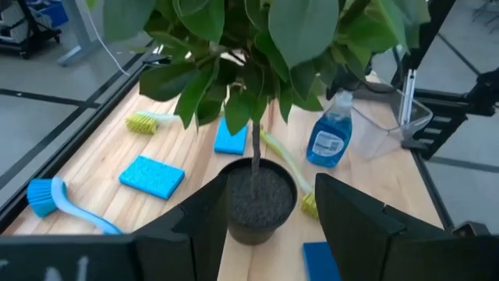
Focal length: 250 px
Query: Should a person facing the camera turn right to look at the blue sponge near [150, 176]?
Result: Yes.
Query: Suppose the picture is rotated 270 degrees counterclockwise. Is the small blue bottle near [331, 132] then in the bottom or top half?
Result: Bottom.
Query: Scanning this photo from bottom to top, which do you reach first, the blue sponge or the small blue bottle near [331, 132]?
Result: The blue sponge.
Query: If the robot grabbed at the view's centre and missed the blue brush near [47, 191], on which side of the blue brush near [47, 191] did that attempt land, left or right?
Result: Right.
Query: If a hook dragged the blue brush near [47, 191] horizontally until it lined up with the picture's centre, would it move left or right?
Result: Right.
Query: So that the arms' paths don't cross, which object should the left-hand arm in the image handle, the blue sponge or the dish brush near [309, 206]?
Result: The blue sponge.
